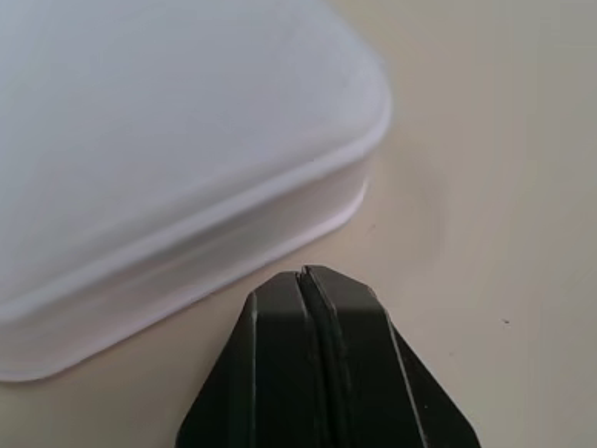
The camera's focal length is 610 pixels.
In this photo, of the spot at column 343, row 145 and the spot at column 396, row 364, the more distant one is the spot at column 343, row 145.
Relative to the camera, the spot at column 140, row 327 is deeper than the spot at column 23, row 240 by 0.8 in.
Depth comparison of the spot at column 122, row 337 and the spot at column 257, row 313: the farther is the spot at column 122, row 337.
The distance between the lens and the spot at column 199, row 151 is 3.5 in.
Between the spot at column 199, row 151 and the spot at column 396, row 364, the distance is 1.7 in.
